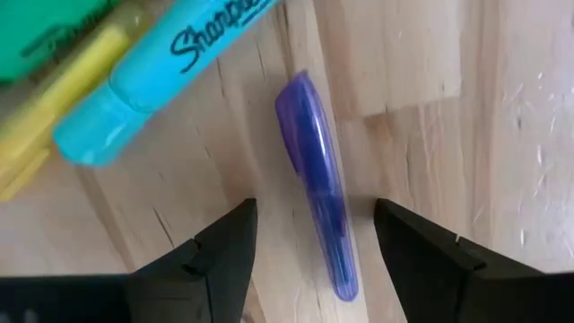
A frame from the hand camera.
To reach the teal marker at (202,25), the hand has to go left.
